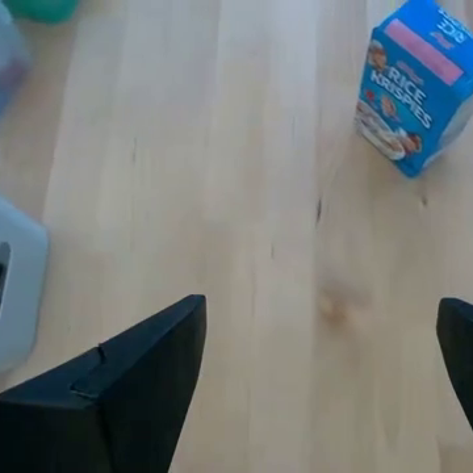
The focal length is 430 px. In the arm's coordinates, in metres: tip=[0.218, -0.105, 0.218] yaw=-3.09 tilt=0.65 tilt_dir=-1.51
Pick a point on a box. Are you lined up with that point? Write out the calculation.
Box: at (422, 82)
Where the gripper would land, going straight down: (297, 353)
Offset right in the image: about 0.077 m
Offset up in the image: about 0.157 m
Image right, in the arm's axes = (cos(yaw), sin(yaw)) = (cos(-3.09), sin(-3.09)) = (-0.999, -0.052)
Image up, in the arm's axes = (-sin(yaw), cos(yaw)) = (0.052, -0.999)
Move = offset right * image right + offset up * image up = 0.077 * (-0.999, -0.052) + 0.157 * (0.052, -0.999) = (-0.069, -0.161) m
Target = tip + move = (0.218, -0.105) + (-0.069, -0.161) = (0.149, -0.266) m
Length of the move = sqrt((-0.069)^2 + (-0.161)^2) = 0.175 m
Lined up (within 0.02 m)? 0.175 >= 0.02, so no
